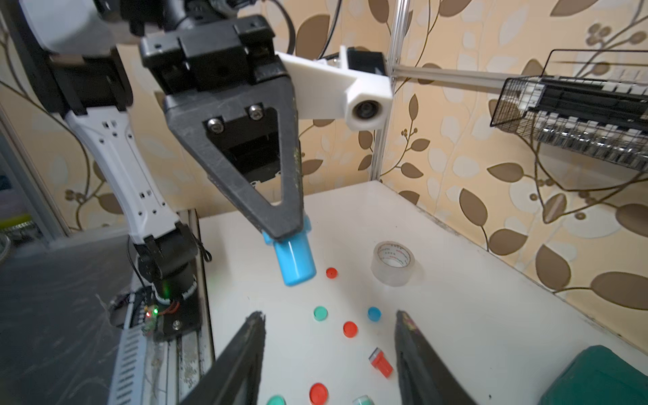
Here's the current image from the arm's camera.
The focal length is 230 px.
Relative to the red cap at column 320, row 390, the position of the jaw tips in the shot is higher.
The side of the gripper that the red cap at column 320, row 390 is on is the left.
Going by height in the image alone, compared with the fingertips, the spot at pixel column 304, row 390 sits lower.
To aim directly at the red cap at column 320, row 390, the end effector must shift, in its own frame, down.
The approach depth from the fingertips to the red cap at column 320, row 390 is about 4.9 in.
